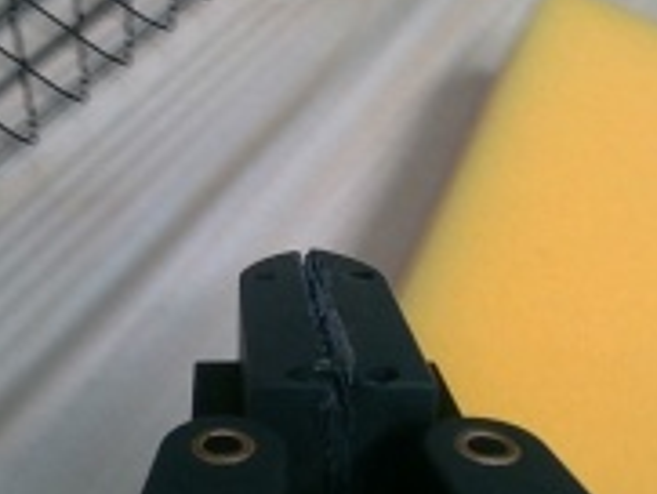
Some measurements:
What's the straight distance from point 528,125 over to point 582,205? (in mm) The distance is about 18 millimeters.
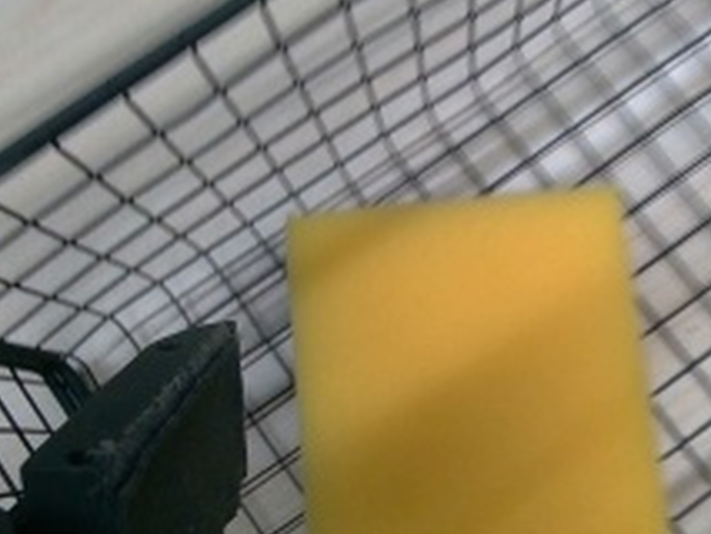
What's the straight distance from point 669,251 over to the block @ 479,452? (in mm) The distance is about 75 millimeters.
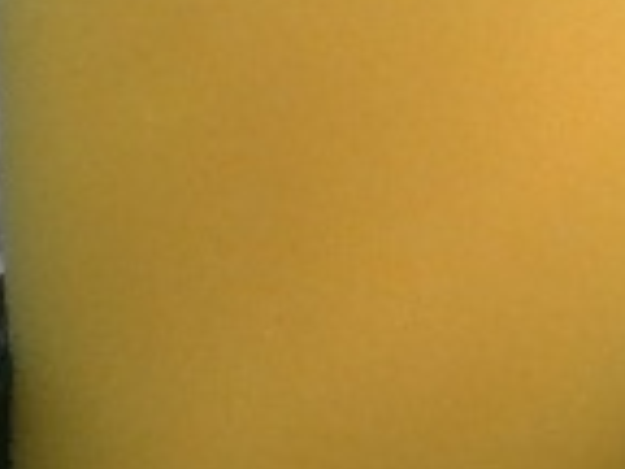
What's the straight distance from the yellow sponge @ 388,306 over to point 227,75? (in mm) The distance is about 21 millimeters.
